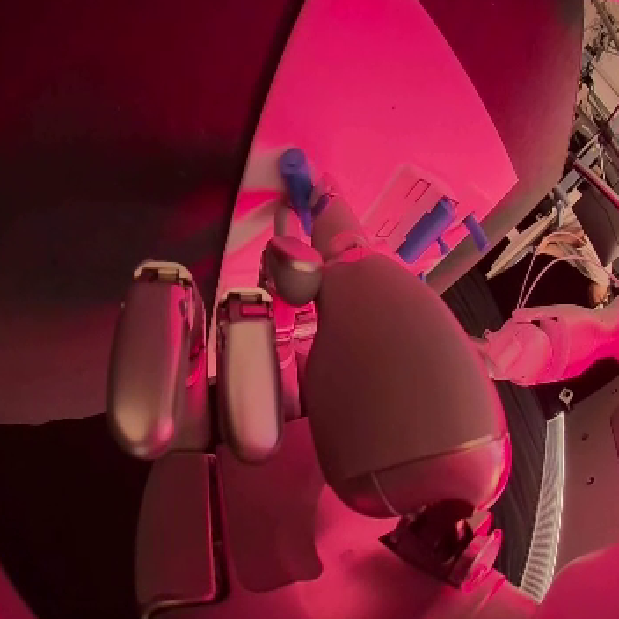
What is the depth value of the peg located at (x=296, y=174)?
109 mm.
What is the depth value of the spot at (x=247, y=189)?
114 mm.
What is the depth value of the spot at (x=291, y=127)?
95 mm.
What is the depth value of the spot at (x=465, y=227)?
290 mm.
